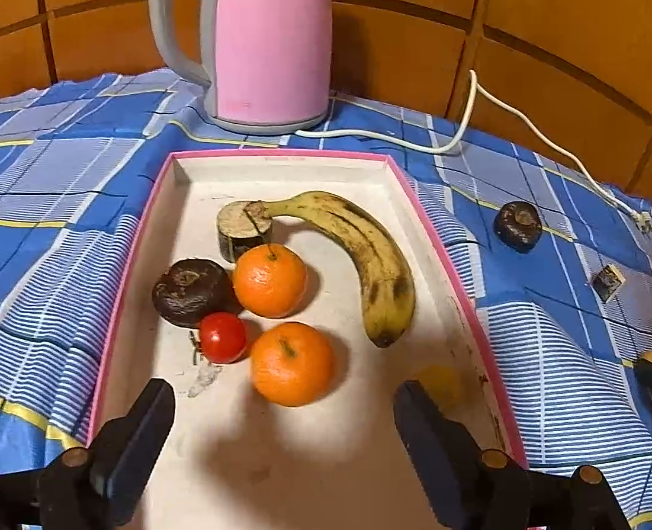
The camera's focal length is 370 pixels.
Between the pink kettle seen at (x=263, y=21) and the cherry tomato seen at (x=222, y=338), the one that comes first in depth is the cherry tomato.
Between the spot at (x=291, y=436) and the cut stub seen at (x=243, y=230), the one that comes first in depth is the spot at (x=291, y=436).
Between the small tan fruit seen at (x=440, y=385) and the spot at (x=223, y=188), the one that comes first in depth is the small tan fruit seen at (x=440, y=385).
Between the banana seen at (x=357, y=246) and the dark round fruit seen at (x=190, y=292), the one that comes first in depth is the dark round fruit.
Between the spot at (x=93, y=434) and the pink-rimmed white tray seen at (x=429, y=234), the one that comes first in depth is the spot at (x=93, y=434).
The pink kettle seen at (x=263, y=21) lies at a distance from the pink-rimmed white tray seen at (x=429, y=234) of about 24.2 cm.
